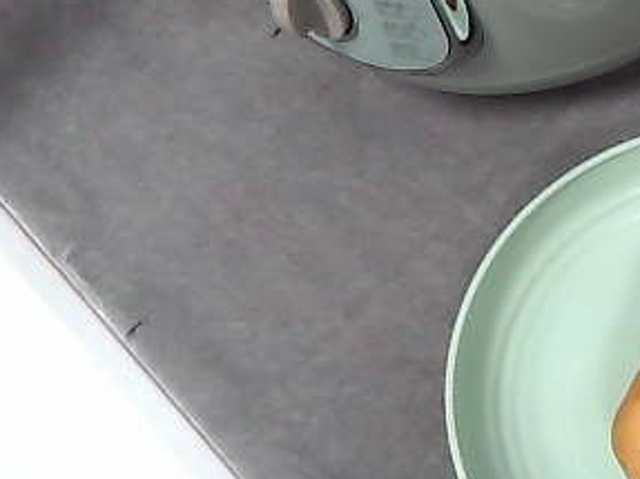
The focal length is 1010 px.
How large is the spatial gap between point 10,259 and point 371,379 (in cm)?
19.9

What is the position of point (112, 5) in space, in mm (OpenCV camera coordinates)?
(-106, -121, 545)

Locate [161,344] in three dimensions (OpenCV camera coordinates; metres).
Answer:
(-0.070, 0.047, 0.453)

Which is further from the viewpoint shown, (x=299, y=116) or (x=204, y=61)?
(x=204, y=61)

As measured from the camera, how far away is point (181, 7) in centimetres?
52.7

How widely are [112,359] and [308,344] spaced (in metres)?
0.093

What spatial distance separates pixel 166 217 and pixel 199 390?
8.9 centimetres

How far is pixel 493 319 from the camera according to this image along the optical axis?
1.247 feet

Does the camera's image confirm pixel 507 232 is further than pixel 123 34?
No

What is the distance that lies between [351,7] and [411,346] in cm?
13.5

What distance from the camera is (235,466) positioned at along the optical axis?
1.368 ft

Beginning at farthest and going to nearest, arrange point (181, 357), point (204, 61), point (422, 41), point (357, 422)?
point (204, 61) → point (181, 357) → point (357, 422) → point (422, 41)

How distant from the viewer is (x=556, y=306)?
38.2 cm

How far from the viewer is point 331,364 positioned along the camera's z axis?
0.419 metres

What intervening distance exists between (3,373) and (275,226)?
0.471ft

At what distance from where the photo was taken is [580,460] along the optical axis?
0.359m

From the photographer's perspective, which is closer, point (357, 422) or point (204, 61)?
point (357, 422)

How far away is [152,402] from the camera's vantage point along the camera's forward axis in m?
0.442

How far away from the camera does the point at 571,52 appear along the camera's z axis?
38.3 centimetres

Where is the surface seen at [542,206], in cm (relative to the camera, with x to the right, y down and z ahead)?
(8.5, -1.3, 38.2)

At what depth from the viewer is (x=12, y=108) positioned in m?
0.542

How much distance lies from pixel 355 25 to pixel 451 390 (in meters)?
0.141

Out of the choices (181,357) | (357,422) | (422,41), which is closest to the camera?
(422,41)
